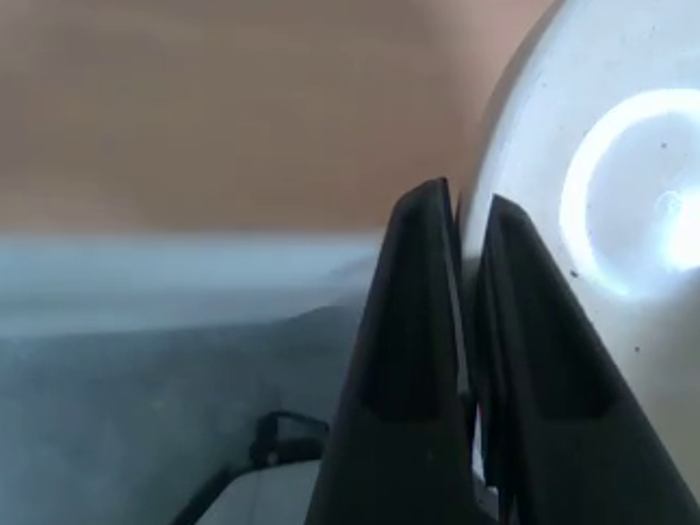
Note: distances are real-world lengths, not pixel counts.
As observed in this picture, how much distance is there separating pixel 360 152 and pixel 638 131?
3.29 inches

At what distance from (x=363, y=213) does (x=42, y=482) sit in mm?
810

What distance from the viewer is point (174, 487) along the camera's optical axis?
0.926 meters

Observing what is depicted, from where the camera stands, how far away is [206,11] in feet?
0.679

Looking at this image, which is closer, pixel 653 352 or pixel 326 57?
pixel 653 352

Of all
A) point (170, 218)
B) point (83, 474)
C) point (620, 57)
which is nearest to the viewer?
point (620, 57)

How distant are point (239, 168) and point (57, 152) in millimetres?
45

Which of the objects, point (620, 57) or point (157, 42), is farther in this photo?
point (157, 42)

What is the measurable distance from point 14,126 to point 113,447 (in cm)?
79.8

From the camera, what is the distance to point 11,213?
0.175 metres

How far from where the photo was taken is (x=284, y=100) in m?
0.209

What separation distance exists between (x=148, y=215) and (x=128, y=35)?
0.169 feet

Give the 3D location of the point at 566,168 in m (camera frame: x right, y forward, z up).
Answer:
(0.049, 0.157, 0.021)

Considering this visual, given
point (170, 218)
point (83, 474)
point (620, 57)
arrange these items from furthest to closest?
point (83, 474), point (170, 218), point (620, 57)

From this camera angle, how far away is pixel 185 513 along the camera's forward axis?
3.040 feet

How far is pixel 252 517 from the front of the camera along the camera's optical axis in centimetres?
73.8

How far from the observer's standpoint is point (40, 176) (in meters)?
0.179

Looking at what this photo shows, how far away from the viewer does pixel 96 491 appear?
2.940 ft

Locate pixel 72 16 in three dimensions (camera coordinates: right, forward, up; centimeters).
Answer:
(-7.3, 19.2, 6.5)

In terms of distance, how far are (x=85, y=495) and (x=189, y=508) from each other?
0.412ft

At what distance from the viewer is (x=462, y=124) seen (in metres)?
0.231

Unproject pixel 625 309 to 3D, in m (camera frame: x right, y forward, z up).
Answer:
(0.068, 0.170, -0.012)
